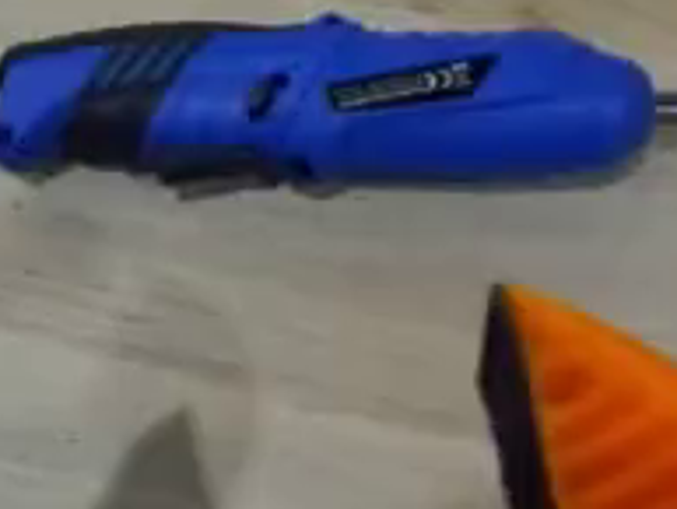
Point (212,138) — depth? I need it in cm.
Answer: 39.6 cm
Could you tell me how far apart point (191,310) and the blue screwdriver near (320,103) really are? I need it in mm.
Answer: 82 mm
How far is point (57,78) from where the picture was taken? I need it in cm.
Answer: 39.8 cm
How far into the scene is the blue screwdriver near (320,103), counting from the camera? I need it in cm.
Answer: 39.1 cm
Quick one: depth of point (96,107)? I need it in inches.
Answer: 15.6 in
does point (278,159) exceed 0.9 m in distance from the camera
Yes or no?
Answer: no
